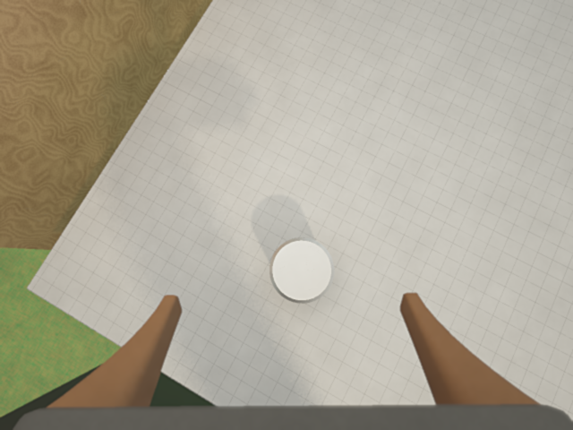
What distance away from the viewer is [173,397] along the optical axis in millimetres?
874

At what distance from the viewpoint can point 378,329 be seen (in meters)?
0.428

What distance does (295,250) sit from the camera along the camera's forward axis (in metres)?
0.339

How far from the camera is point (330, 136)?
1.559ft

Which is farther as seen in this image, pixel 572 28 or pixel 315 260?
pixel 572 28

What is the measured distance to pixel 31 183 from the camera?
555 millimetres

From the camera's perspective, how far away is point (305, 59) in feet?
1.633

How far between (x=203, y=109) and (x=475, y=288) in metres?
0.499

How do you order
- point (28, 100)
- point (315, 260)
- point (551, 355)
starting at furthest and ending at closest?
1. point (28, 100)
2. point (551, 355)
3. point (315, 260)

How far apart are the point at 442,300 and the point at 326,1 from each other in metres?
0.522

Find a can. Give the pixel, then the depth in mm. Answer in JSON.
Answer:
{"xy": [302, 270], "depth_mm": 336}

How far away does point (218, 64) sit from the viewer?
0.501 meters

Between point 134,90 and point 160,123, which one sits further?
point 134,90

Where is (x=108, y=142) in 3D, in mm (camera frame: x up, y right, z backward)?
(164, -404, -679)

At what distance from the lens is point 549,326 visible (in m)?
0.422

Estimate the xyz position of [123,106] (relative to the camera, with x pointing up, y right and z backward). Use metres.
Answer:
(0.243, -0.364, -0.665)

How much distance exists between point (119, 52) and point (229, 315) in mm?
552

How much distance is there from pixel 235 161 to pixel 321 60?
0.223m
